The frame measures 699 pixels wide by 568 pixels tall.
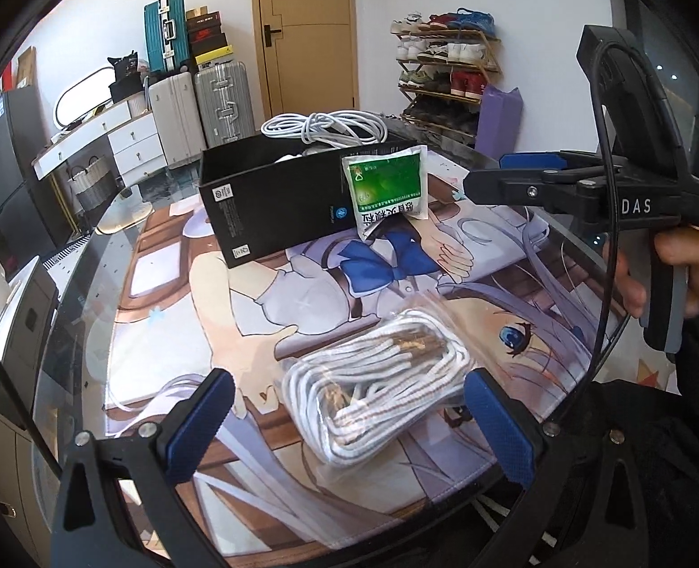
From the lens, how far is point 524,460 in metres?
0.052

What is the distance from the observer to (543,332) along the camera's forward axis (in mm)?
152

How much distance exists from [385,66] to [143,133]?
192.7 cm

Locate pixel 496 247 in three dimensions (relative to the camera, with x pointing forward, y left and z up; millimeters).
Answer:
(218, -130, 33)

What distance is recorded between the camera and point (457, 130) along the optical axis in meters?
1.346

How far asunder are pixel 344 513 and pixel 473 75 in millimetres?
1698

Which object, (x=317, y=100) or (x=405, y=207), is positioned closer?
(x=405, y=207)

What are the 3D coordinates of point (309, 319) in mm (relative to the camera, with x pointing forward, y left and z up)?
(169, 25, -22)

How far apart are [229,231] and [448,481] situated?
0.675ft

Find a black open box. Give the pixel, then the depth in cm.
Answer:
(270,208), 19.0 cm

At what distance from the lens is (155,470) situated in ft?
0.150

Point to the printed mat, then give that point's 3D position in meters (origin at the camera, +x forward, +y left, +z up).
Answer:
[181, 351], at (0.152, 0.110, -0.043)

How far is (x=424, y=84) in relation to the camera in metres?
1.349

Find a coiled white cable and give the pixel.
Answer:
(325,127)

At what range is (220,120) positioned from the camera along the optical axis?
4.679ft

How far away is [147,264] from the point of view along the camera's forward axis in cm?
21.8

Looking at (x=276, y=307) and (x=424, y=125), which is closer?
(x=276, y=307)

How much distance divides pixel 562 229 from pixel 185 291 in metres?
0.387

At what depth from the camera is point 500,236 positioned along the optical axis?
0.230 meters

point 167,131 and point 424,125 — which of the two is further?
point 424,125
